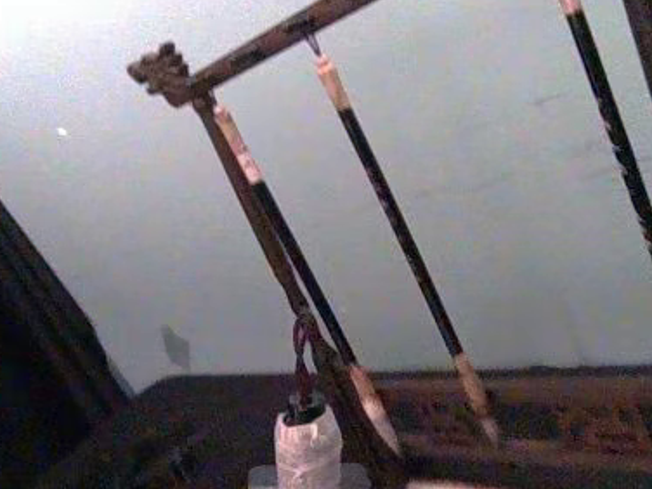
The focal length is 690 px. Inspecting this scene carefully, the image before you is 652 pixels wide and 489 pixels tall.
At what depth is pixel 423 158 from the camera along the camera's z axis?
55.5 cm

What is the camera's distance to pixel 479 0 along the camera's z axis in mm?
467

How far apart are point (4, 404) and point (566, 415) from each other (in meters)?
0.850

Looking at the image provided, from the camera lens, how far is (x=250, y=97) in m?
0.624

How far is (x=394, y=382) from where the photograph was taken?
1.506ft

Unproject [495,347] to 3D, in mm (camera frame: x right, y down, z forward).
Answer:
(149, 92, 614)

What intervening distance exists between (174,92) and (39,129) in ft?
1.635

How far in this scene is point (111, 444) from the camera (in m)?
0.866

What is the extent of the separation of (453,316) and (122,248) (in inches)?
18.21

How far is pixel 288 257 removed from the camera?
1.504 feet

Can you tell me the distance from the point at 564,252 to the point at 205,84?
29.8cm

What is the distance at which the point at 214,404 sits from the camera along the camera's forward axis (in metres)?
0.822

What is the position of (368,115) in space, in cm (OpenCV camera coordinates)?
(3.4, -10.5, 56.4)

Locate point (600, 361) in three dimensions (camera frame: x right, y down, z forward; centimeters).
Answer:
(22.0, 9.4, 56.0)

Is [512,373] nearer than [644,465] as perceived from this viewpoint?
No

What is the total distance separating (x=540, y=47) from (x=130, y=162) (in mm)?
481

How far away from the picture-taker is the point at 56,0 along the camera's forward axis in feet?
2.298

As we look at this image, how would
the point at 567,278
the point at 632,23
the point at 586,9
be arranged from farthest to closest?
the point at 567,278
the point at 586,9
the point at 632,23

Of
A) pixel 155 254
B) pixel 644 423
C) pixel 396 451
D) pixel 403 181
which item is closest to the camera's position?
pixel 644 423

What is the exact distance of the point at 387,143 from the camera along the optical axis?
22.39 inches

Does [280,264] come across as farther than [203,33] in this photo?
No

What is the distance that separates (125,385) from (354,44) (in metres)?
0.757

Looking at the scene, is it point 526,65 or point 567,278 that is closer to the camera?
point 526,65
